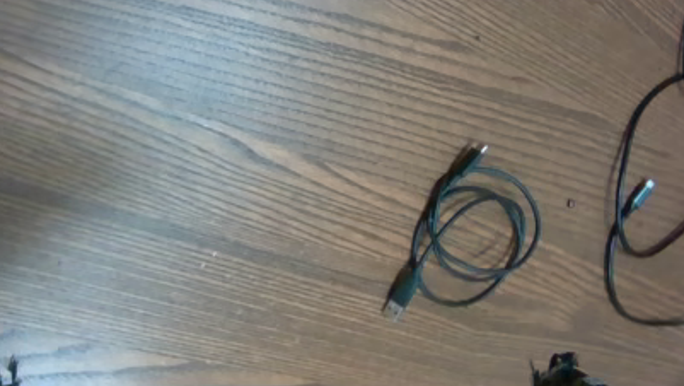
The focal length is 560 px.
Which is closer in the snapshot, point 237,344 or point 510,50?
point 237,344

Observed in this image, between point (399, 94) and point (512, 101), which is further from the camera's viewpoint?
point (512, 101)

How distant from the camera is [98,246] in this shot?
13.22 inches

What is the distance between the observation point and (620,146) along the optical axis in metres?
0.533

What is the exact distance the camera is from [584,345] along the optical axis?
56.4 centimetres

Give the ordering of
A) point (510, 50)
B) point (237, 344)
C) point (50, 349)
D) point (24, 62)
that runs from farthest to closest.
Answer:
point (510, 50), point (237, 344), point (50, 349), point (24, 62)

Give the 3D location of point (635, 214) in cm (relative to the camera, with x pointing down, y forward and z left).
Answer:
(2.0, 56.0, -27.6)

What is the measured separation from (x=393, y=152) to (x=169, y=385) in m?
0.233

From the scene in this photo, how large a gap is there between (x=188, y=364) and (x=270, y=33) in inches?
9.22

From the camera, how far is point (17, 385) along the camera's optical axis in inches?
12.94

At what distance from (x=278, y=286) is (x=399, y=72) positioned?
0.179m

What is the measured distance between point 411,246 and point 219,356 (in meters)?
0.170

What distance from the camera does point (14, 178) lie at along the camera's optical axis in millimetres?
306

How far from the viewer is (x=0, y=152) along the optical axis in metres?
0.301

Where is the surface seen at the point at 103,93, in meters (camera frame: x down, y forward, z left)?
(-0.060, 0.320, 0.144)

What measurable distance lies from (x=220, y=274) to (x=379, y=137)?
15.2 centimetres

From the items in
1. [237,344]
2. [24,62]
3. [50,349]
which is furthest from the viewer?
[237,344]

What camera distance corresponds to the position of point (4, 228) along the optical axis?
12.14 inches

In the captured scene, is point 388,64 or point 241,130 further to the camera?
point 388,64

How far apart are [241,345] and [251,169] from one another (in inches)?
5.07

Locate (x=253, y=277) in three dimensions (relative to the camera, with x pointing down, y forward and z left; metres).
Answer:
(0.060, 0.390, 0.064)

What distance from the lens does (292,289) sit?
0.406m

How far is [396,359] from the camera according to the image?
463 millimetres
